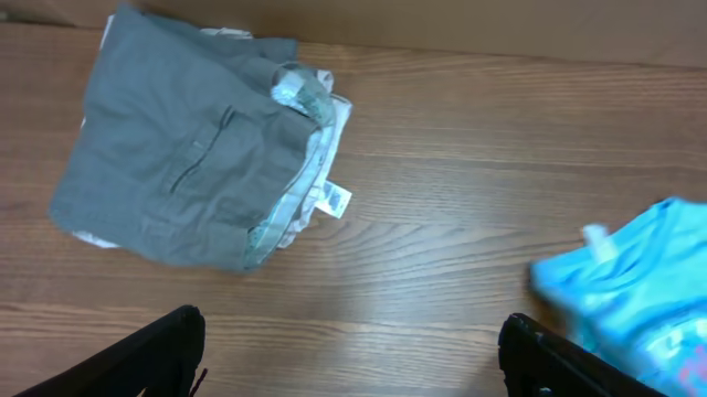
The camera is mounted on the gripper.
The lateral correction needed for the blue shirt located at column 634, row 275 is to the right.
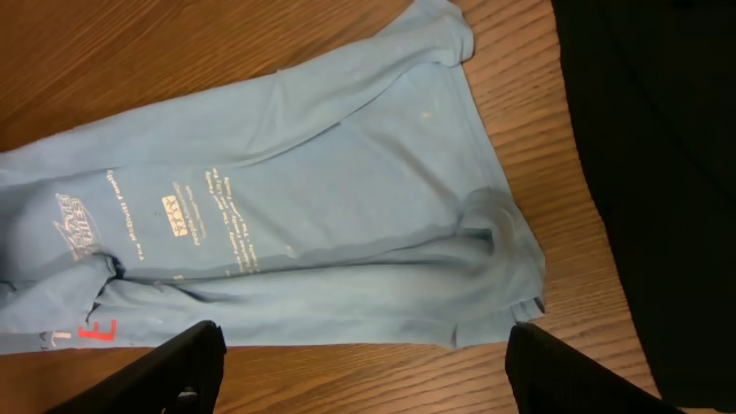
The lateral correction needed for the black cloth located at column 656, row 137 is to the right.
